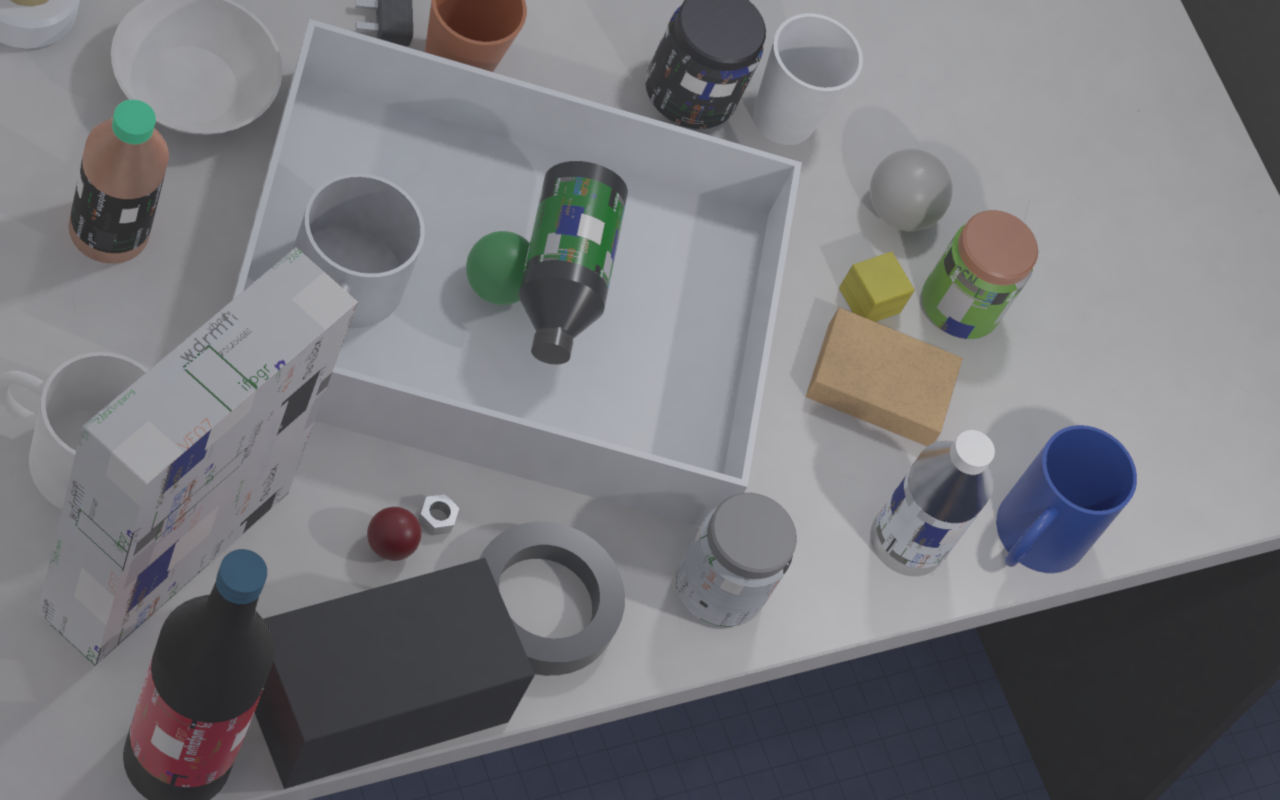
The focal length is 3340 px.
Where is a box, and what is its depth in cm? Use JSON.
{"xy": [390, 672], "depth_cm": 231.4}
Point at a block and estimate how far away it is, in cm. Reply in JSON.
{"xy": [877, 287], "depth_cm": 263.6}
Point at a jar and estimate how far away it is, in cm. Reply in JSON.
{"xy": [736, 559], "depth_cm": 241.7}
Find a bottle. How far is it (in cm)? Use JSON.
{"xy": [571, 255], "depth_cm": 249.6}
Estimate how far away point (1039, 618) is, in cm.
336.8
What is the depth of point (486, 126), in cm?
264.9
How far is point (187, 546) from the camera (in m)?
2.322
